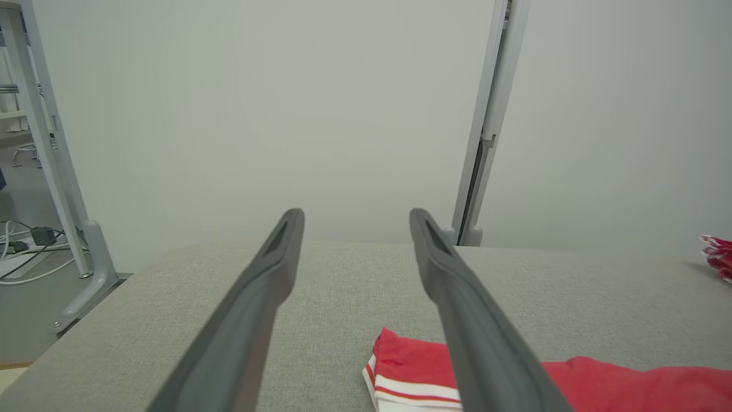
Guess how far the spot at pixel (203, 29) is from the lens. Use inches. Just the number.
23.2

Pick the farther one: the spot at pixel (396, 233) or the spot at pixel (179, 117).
spot at pixel (396, 233)

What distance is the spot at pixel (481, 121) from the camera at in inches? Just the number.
27.6

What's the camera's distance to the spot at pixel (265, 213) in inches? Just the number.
30.0

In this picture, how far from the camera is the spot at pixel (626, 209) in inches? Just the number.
31.7

